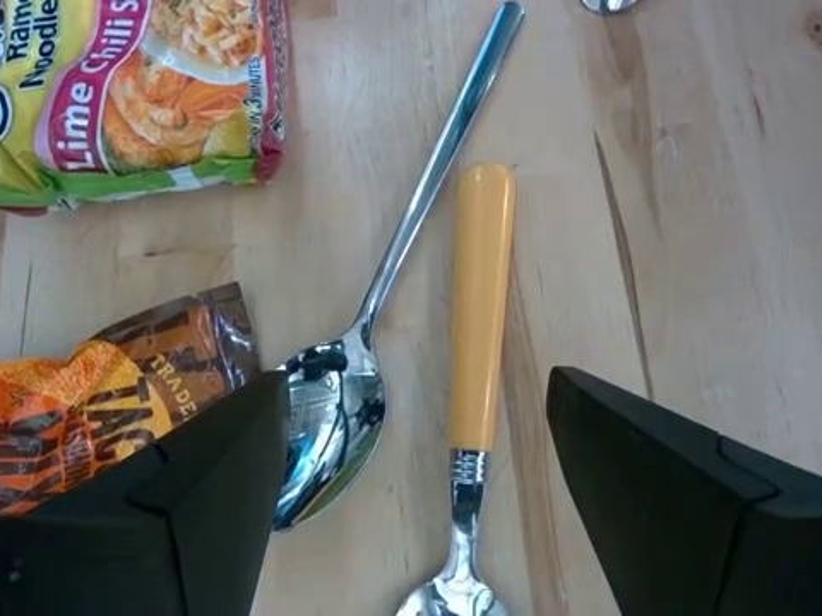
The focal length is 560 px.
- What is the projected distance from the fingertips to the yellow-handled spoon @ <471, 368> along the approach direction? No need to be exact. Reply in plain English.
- Estimated 60 millimeters.
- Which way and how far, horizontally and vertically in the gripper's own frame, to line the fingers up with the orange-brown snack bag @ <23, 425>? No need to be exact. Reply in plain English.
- You'd move 125 millimeters to the left and 43 millimeters down.
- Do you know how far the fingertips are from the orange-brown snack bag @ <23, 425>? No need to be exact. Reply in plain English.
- My estimate: 144 millimeters.
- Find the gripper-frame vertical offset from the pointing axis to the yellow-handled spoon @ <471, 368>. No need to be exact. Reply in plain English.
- In gripper coordinates, the vertical correction needed to align with the yellow-handled spoon @ <471, 368> is 23 millimeters down.
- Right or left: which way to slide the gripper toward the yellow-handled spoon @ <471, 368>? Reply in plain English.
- The yellow-handled spoon @ <471, 368>? right.
